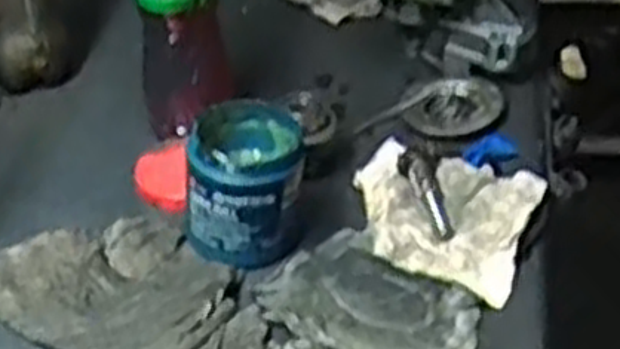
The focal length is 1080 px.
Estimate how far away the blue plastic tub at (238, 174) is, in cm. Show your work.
Endpoints: (245, 99), (245, 269)
Physical size ≈ 13.6 cm
Size in pixels = 269 − 99 = 170 px
Distance from the camera = focal length × physical size ÷ size in pixels = 1080 × 13.6 ÷ 170 = 86.4 cm
